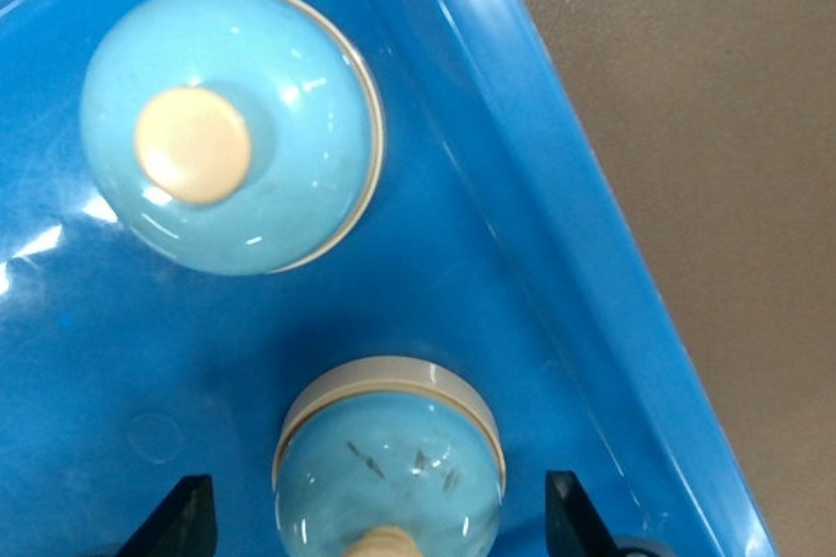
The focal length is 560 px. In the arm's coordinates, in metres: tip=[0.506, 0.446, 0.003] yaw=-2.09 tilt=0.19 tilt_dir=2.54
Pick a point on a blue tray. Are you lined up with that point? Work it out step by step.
Blue tray: at (114, 371)
Where the gripper would land: (379, 483)
Error right in the image ≈ -0.072 m
Error up in the image ≈ 0.036 m
Image right, in the arm's axes = (cos(yaw), sin(yaw)) = (cos(-2.09), sin(-2.09)) = (-0.496, -0.868)
Image up, in the arm's axes = (-sin(yaw), cos(yaw)) = (0.868, -0.496)
Move = error right × image right + error up × image up = -0.072 × (-0.496, -0.868) + 0.036 × (0.868, -0.496) = (0.067, 0.045) m
Goal = tip + move = (0.506, 0.446) + (0.067, 0.045) = (0.573, 0.491) m
Length of the move = √(0.067² + 0.045²) = 0.081 m
Lined up (within 0.02 m)? 0.081 ≥ 0.02, so no
